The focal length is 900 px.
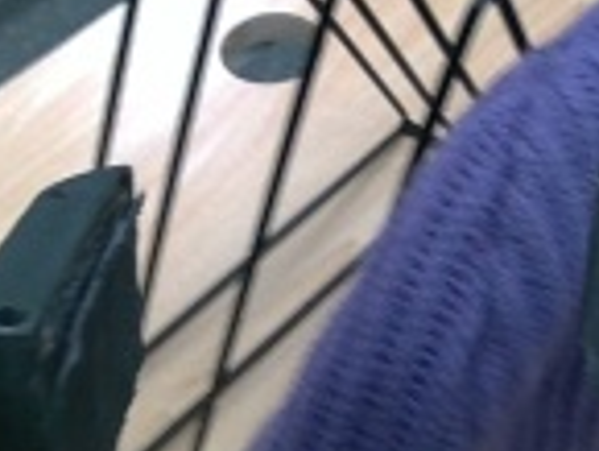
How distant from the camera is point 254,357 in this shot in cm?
32.3

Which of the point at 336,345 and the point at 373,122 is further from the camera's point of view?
the point at 373,122

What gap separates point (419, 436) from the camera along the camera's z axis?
0.461 feet

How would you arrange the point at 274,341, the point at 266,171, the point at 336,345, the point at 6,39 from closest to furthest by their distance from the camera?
the point at 336,345 → the point at 274,341 → the point at 266,171 → the point at 6,39

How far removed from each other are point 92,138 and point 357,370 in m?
0.280

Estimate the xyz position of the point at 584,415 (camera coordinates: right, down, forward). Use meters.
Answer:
(0.053, 0.035, 0.171)

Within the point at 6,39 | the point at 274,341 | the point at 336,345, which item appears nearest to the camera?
the point at 336,345

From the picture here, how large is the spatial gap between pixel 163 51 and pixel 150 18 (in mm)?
27

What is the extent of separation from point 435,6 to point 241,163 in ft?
0.432

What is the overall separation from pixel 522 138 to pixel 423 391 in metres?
0.041

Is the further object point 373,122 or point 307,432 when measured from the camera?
point 373,122

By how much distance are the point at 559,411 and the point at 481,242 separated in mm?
47

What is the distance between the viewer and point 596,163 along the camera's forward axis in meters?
0.139

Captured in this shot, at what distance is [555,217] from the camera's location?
0.137m

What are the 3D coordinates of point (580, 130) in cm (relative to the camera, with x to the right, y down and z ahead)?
(4.3, -1.5, 13.8)

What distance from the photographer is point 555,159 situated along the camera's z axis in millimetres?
137

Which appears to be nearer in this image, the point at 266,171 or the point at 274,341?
the point at 274,341

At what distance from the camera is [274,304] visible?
33.6cm

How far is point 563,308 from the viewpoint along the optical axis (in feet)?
0.462

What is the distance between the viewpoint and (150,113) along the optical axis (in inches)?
15.83

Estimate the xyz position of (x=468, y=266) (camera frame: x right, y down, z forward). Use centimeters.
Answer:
(2.5, 0.6, 13.7)

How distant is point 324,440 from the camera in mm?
145
